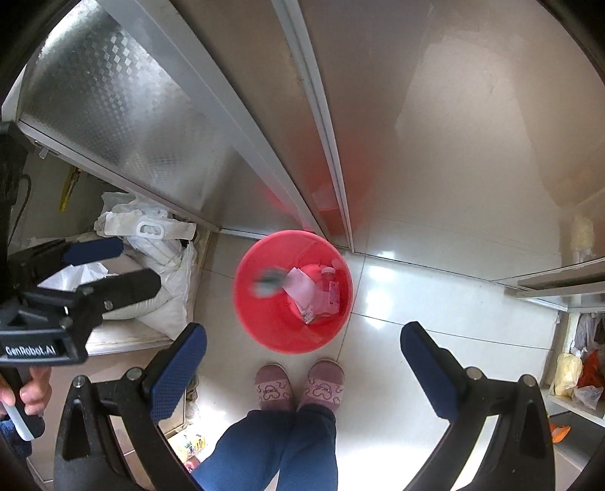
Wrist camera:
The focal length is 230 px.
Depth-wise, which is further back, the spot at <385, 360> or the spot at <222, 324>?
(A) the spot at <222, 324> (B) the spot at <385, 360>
(A)
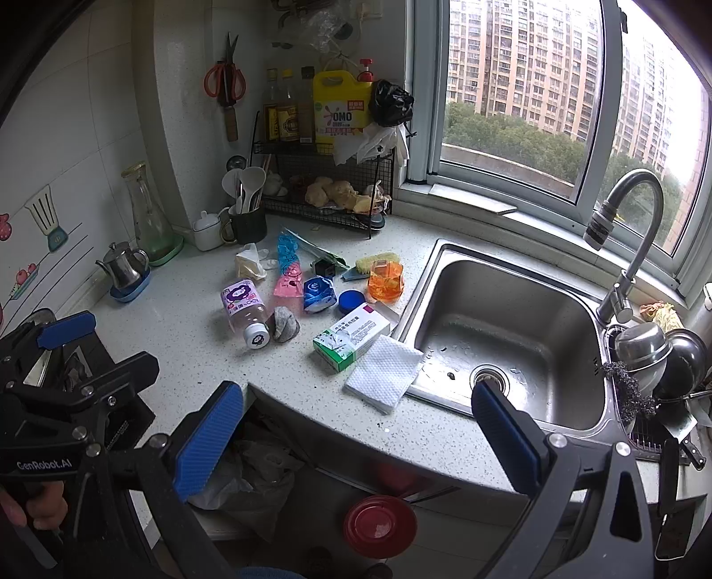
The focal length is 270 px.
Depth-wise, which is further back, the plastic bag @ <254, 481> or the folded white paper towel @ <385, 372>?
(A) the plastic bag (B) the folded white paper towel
(A)
